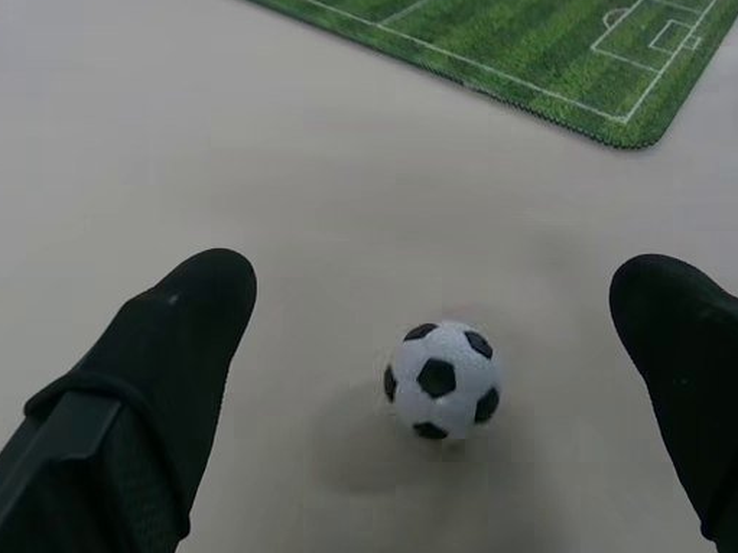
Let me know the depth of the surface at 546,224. 15.4 centimetres
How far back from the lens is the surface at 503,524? 10.1 centimetres
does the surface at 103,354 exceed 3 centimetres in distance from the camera yes
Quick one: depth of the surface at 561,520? 10.1 centimetres
